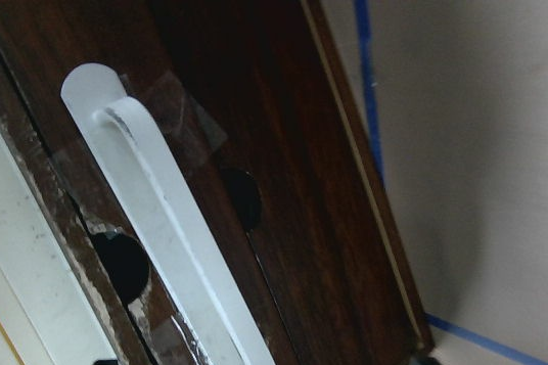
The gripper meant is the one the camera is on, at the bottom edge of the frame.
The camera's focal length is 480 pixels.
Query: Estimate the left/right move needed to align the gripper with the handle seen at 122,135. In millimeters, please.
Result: 64 millimeters left.
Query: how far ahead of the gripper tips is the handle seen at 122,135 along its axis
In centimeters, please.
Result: Around 8.1 centimeters.
